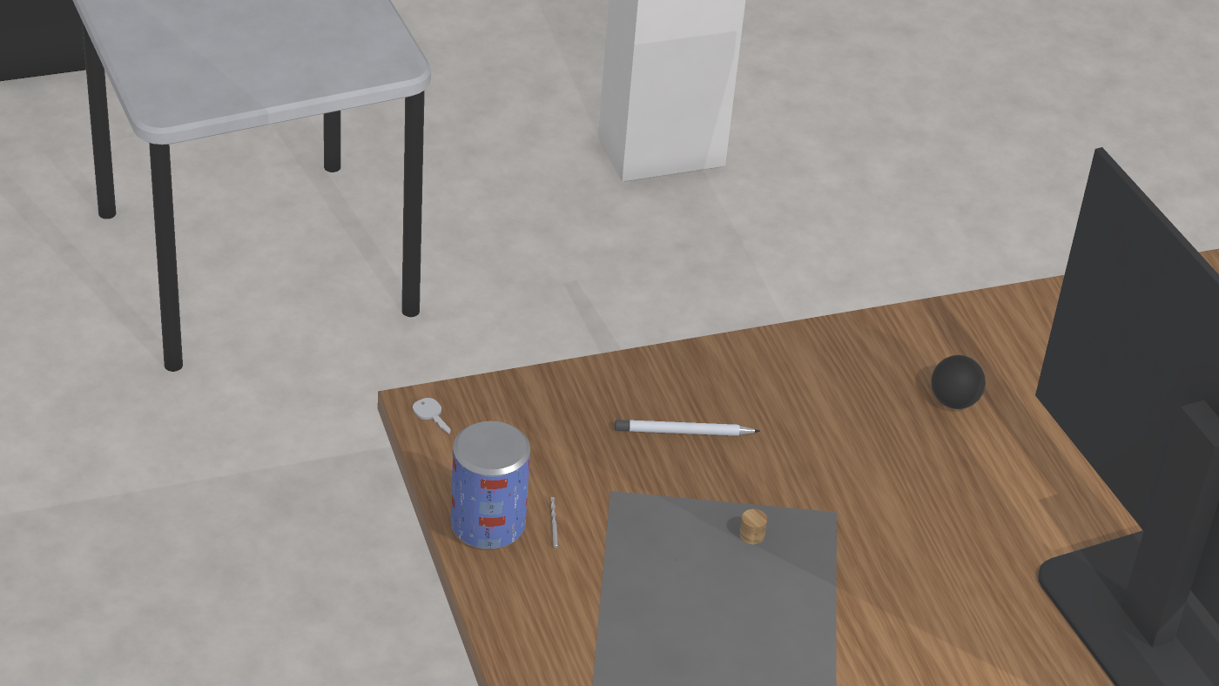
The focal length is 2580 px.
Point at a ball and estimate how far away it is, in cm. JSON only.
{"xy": [958, 381], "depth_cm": 267.7}
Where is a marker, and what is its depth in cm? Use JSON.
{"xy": [682, 427], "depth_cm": 265.3}
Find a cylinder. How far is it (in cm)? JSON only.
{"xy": [753, 526], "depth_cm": 253.5}
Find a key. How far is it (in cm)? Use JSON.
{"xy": [430, 412], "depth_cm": 265.5}
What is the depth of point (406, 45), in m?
3.77
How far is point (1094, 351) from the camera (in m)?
2.49
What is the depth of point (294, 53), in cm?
373.4
